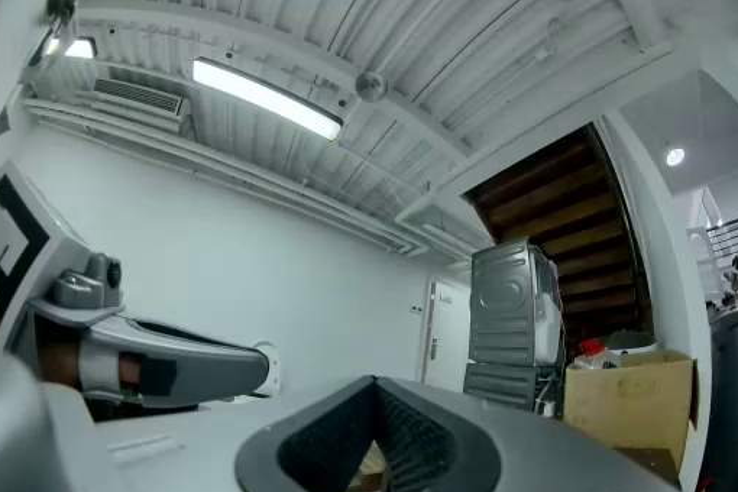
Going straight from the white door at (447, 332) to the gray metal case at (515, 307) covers 218.3 cm.
